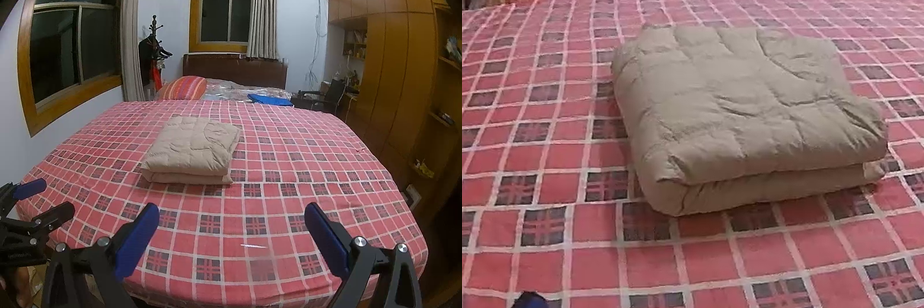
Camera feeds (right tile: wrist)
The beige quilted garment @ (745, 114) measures 223 millimetres across.
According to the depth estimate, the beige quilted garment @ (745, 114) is 409 millimetres from the camera.
